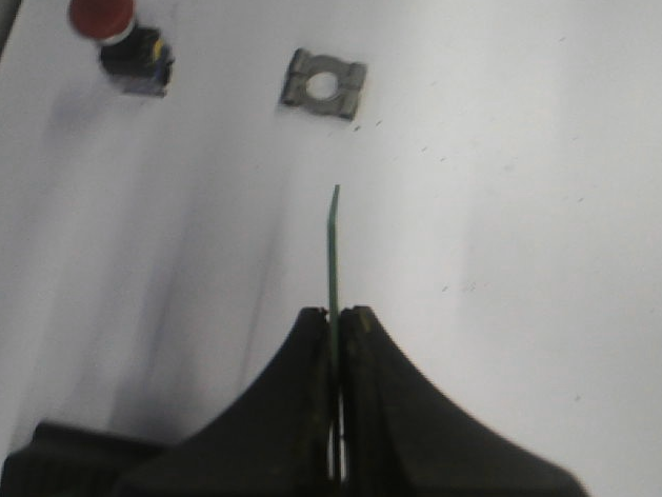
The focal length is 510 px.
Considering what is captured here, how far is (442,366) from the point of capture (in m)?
0.312

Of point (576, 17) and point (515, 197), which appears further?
point (576, 17)

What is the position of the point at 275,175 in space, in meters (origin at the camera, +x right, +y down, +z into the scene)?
(-0.037, -0.049, 0.344)

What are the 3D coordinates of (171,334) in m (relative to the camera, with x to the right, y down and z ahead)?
(-0.100, 0.053, 0.328)

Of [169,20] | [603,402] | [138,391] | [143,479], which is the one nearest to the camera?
[143,479]

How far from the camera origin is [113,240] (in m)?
0.343

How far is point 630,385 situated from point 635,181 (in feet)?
0.409

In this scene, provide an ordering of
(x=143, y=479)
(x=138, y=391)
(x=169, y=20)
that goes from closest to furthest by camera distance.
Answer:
1. (x=143, y=479)
2. (x=138, y=391)
3. (x=169, y=20)

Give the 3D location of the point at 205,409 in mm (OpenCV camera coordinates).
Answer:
(-75, 96, 317)

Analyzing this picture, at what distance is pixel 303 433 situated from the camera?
0.212 ft

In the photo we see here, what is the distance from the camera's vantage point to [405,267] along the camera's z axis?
0.326 metres

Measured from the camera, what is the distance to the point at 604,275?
31.5 cm

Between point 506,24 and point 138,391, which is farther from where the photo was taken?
point 506,24

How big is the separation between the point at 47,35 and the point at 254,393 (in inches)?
15.79

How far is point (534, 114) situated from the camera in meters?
0.340

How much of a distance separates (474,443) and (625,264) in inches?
11.86

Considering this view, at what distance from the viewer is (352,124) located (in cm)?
34.8

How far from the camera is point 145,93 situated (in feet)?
1.174

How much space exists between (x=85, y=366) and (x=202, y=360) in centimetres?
7.3

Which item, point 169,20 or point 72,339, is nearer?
point 72,339

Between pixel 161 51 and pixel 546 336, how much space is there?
0.302m

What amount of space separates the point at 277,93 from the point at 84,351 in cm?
21.0

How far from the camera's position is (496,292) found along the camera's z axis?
31.9cm
